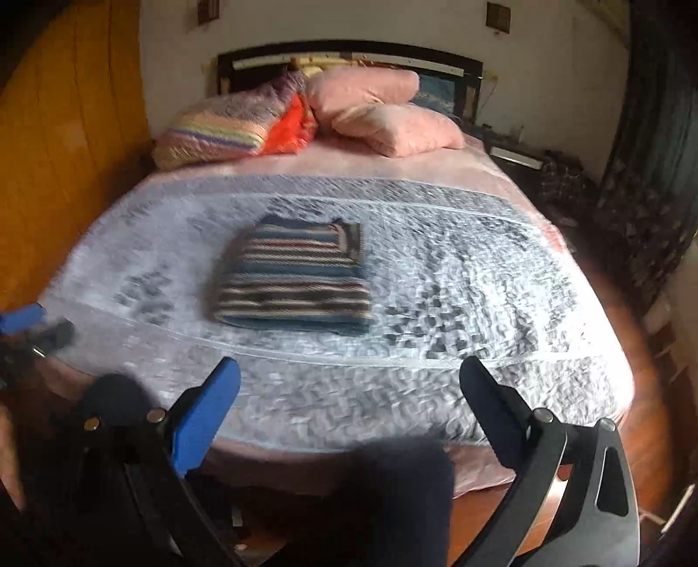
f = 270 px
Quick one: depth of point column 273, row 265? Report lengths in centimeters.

47.7cm.

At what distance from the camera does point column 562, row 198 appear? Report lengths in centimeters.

171.0cm.

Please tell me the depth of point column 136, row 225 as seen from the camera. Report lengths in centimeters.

62.0cm.

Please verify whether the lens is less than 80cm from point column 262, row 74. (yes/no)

No.

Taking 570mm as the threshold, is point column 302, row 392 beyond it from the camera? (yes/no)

No.

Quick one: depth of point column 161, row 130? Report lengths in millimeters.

1676mm.

